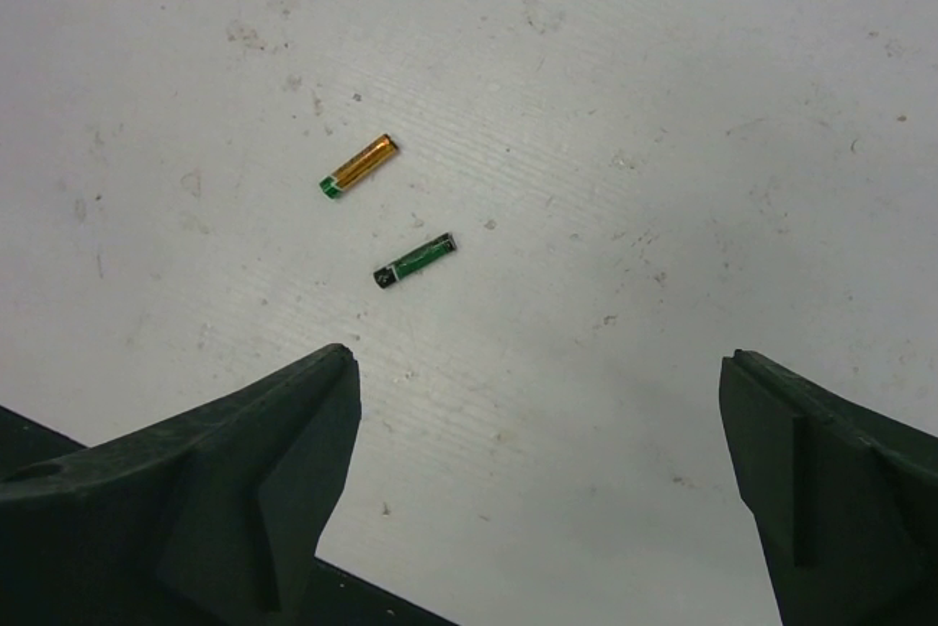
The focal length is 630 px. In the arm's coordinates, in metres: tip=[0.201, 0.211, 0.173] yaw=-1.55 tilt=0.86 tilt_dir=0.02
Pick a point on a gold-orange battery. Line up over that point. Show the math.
Gold-orange battery: at (379, 150)
Spot straight below the gripper: (544, 310)
Gap right in the image ≈ -0.081 m
Gap up in the image ≈ 0.080 m
Image right, in the arm's axes = (cos(yaw), sin(yaw)) = (cos(-1.55), sin(-1.55)) = (0.021, -1.000)
Image up, in the arm's axes = (-sin(yaw), cos(yaw)) = (1.000, 0.021)
Move = gap right * image right + gap up * image up = -0.081 * (0.021, -1.000) + 0.080 * (1.000, 0.021) = (0.078, 0.083) m
Goal = tip + move = (0.201, 0.211) + (0.078, 0.083) = (0.279, 0.294) m
Distance to move = sqrt(0.078^2 + 0.083^2) = 0.114 m
Already lined up (within 0.02 m)? 0.114 >= 0.02, so no
